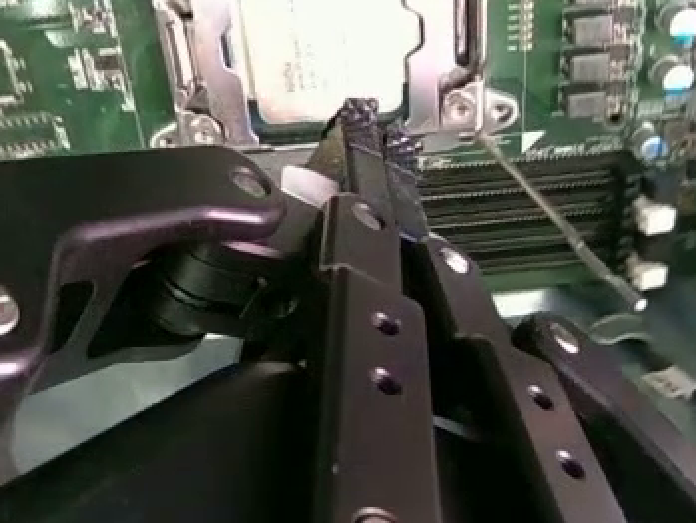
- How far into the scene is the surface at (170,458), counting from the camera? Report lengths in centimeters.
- 7.1 cm
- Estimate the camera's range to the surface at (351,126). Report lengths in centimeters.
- 15.2 cm
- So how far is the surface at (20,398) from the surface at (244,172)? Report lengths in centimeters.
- 5.0 cm
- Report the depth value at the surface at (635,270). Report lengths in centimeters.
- 23.4 cm
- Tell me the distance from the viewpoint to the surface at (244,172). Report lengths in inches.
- 4.4 in
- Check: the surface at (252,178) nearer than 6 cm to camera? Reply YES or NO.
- NO
